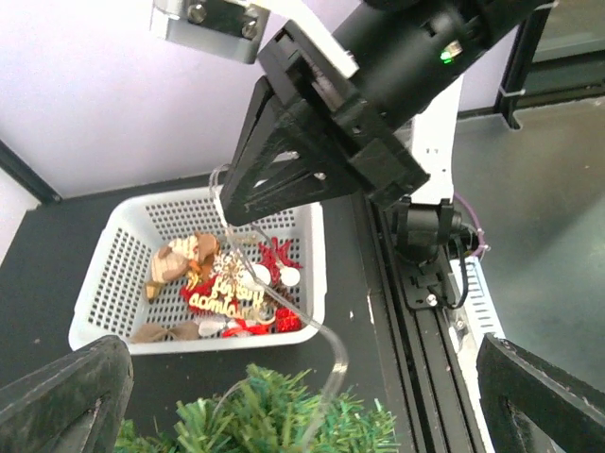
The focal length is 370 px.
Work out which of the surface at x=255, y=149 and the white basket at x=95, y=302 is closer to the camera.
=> the surface at x=255, y=149
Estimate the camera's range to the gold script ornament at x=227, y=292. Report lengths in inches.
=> 23.3 in
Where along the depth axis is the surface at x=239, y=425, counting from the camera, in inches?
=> 8.6 in
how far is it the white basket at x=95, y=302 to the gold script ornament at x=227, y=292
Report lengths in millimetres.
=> 190 mm
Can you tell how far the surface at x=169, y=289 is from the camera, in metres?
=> 0.625 m
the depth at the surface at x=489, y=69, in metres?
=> 0.685 m
